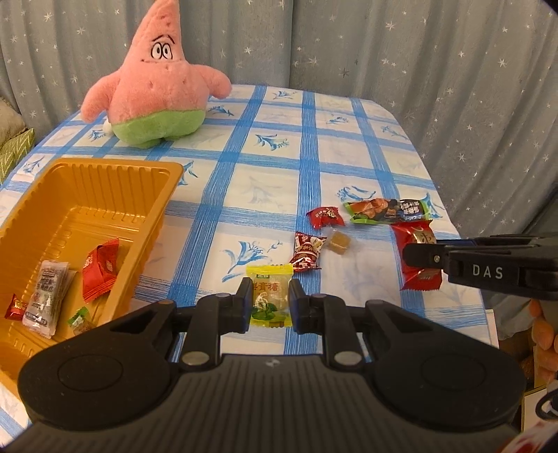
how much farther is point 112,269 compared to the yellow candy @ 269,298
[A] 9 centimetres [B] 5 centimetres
[A]
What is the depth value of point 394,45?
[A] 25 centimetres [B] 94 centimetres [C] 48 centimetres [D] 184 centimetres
[C]
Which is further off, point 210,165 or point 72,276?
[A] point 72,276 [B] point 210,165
[B]
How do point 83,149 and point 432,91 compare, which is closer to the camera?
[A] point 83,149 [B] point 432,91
[A]
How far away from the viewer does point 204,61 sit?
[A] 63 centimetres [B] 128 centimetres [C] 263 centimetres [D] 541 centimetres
[A]
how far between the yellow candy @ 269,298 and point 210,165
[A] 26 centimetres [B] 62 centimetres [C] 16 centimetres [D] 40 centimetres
[A]
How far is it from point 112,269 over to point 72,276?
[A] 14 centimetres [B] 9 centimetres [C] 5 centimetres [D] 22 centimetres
[C]
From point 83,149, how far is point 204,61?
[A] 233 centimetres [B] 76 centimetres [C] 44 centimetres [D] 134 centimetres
[C]
